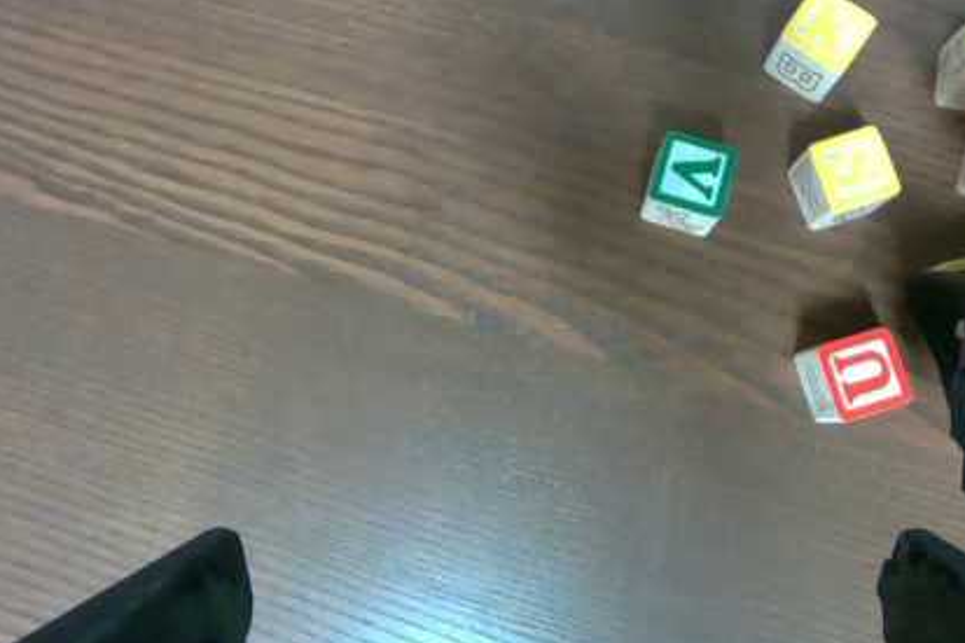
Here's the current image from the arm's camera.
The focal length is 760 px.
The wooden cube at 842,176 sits 25.0 centimeters from the gripper's fingertips.
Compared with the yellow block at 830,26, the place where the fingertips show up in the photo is lower.
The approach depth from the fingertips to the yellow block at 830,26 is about 25.9 centimeters.
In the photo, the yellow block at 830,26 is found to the right of the gripper.
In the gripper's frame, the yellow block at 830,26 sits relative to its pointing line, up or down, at 3.9 centimeters up.
